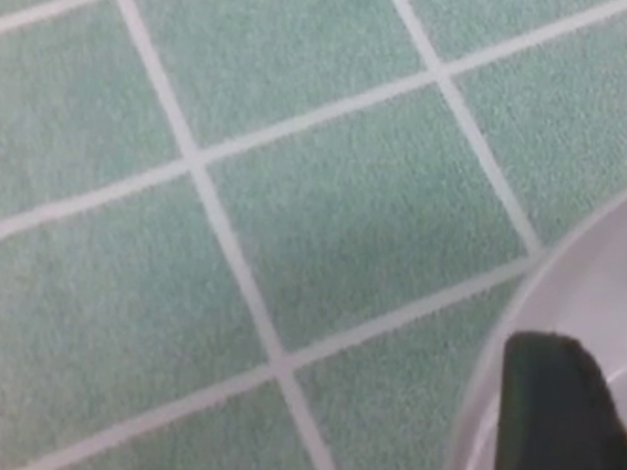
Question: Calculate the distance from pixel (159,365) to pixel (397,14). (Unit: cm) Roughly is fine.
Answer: ~8 cm

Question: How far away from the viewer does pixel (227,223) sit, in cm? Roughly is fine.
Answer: ~20 cm

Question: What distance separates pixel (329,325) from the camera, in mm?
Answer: ~196 mm

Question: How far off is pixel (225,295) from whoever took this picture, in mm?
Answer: ~199 mm

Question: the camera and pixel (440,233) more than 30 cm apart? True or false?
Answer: false

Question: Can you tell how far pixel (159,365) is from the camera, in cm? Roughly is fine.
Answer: ~19 cm

